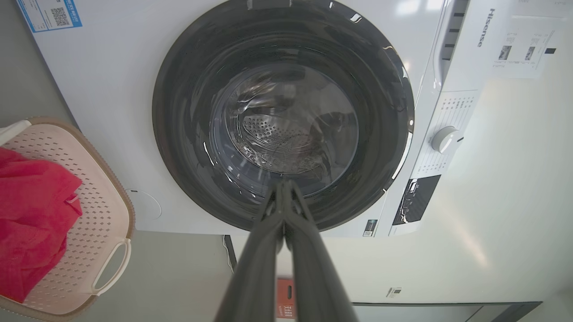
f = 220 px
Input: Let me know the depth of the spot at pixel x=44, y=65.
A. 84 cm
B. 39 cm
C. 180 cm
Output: B
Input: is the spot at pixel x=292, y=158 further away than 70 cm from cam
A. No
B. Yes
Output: A
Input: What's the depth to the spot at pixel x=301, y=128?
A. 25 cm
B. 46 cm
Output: B
